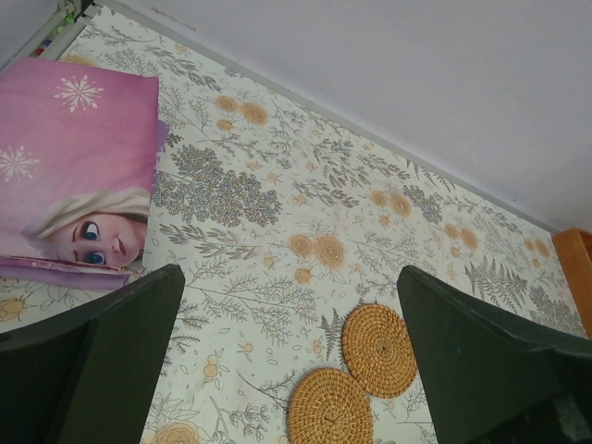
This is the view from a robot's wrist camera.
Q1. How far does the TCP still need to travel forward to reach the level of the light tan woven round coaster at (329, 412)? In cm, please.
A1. 0.5 cm

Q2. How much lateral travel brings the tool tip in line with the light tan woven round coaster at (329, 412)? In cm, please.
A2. right by 3.5 cm

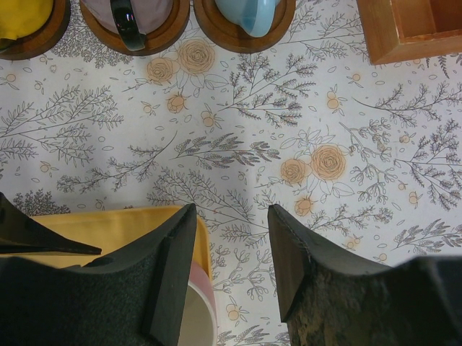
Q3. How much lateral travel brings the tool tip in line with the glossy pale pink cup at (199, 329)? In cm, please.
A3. left by 2.2 cm

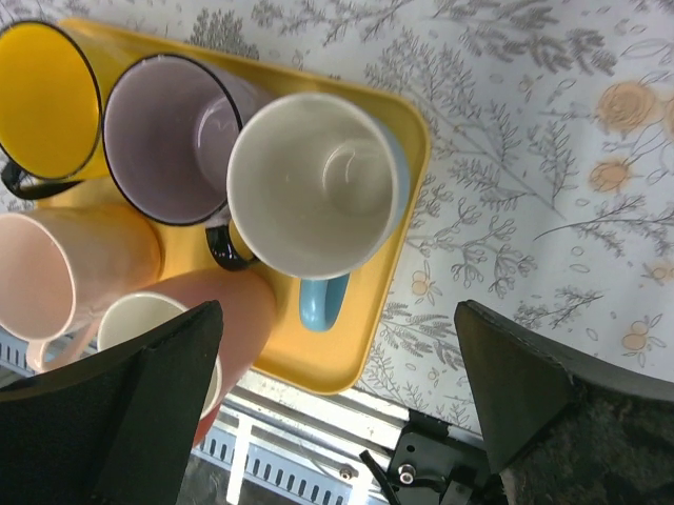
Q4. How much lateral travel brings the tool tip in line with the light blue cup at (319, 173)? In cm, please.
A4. left by 1.4 cm

